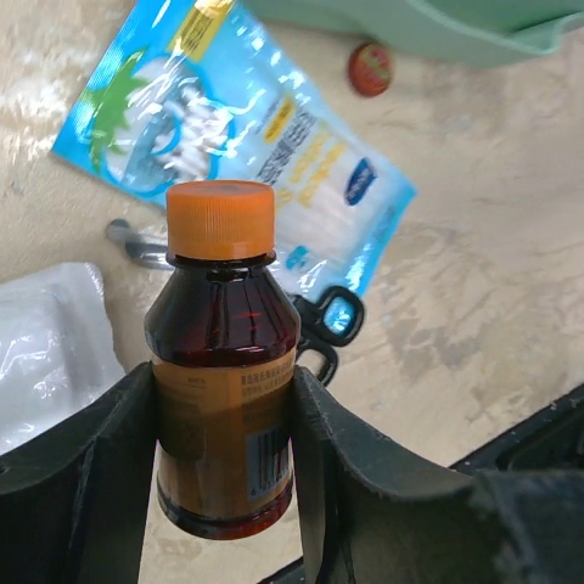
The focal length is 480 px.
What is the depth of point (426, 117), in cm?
27.5
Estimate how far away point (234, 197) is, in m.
0.112
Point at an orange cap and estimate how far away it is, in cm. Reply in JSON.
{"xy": [219, 219], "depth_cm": 11.3}
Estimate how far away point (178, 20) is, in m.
0.188
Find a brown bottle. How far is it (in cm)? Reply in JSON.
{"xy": [222, 325], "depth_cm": 11.7}
